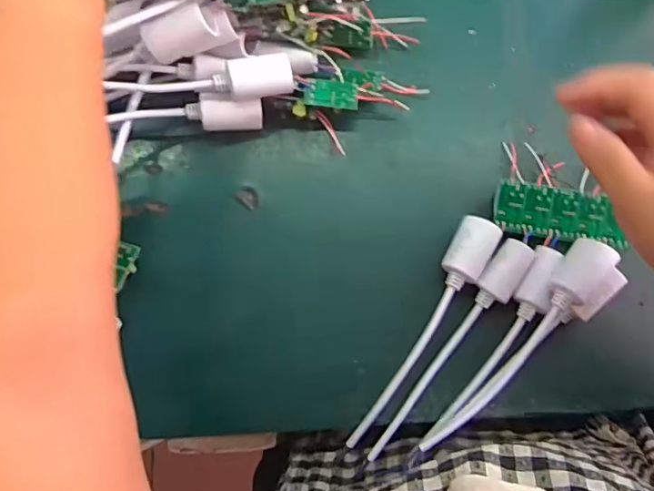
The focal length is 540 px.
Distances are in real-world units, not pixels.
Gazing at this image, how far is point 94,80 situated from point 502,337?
30.7cm

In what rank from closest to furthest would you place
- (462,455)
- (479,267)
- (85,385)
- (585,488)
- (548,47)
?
(85,385)
(585,488)
(462,455)
(479,267)
(548,47)

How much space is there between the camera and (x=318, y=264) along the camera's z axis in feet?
1.41

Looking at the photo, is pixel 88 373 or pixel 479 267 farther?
pixel 479 267

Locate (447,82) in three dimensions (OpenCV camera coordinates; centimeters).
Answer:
(10.0, -13.3, 42.7)

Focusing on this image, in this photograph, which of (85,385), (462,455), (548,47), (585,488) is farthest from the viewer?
(548,47)

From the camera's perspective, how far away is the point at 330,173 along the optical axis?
0.42 metres

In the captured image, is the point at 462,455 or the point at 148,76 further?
the point at 148,76

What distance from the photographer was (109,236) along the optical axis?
269 millimetres

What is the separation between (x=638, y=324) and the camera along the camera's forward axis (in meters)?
0.40

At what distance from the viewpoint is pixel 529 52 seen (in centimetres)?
42.8

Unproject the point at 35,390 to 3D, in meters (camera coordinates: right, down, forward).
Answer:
(-0.114, 0.057, 0.226)

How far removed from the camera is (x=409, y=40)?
42.7 cm

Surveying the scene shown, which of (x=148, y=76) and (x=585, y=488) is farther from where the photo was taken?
(x=148, y=76)

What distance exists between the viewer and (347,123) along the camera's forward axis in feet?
1.39

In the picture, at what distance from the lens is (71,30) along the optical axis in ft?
0.83

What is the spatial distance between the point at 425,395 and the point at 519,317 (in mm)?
90

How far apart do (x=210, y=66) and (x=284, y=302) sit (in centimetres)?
18.5

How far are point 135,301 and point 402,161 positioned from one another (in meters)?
0.23

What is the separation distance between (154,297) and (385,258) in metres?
0.18

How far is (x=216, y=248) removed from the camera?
42.5 cm

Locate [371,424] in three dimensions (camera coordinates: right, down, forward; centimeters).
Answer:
(3.3, 12.8, 39.0)

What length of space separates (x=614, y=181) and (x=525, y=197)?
5.29 inches
